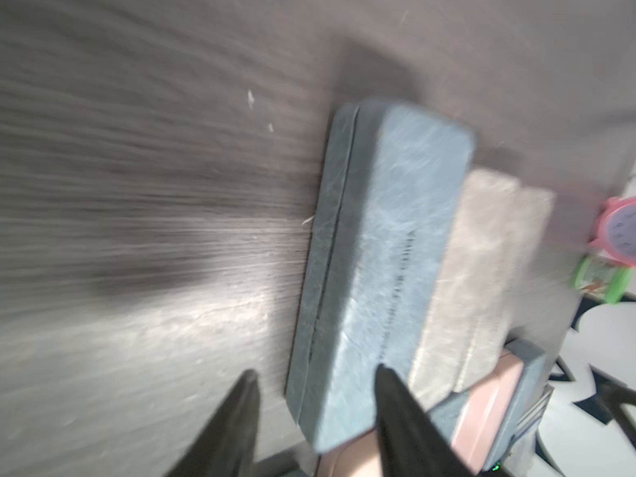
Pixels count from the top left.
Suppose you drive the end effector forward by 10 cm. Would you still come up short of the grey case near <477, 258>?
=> no
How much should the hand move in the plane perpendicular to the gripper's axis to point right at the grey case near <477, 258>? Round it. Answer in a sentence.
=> The planar move that aligns the end effector with the grey case near <477, 258> is 10 cm to the right and 0 cm up.
